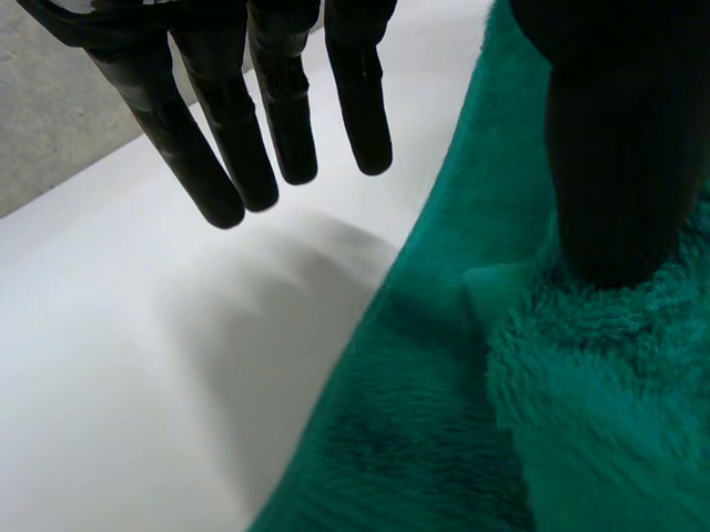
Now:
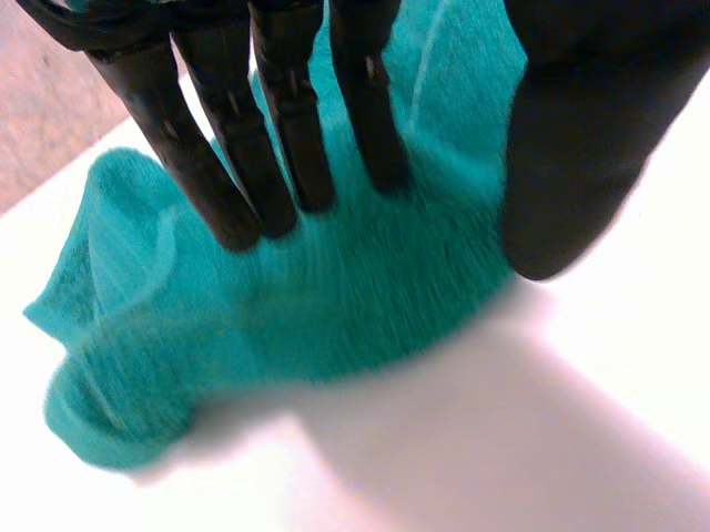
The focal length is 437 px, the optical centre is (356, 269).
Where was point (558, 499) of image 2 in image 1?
out of view
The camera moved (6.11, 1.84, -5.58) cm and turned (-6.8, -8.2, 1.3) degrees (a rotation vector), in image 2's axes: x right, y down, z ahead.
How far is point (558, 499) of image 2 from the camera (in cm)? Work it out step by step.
Match in image 1: out of view, so can't triangulate
Depth by eye ≈ 14.4 cm
